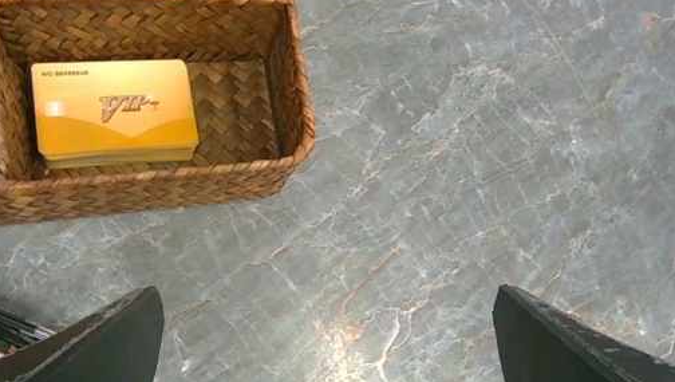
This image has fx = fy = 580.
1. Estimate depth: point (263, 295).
36.0 centimetres
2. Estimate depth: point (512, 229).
42.5 centimetres
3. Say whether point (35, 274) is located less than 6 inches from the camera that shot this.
no
